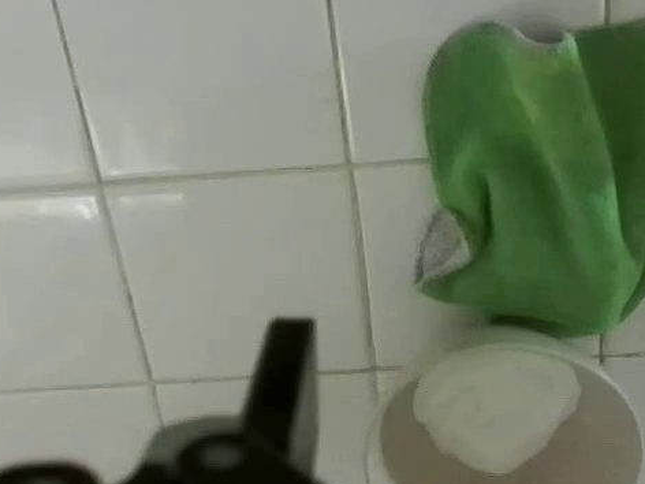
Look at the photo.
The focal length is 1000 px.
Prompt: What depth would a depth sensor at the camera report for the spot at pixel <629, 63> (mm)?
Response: 392 mm

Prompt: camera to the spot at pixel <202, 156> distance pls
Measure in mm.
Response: 443 mm

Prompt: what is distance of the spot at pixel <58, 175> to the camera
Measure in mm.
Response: 454 mm

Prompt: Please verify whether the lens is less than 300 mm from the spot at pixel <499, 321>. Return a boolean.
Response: False

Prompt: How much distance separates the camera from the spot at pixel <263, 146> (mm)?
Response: 438 mm

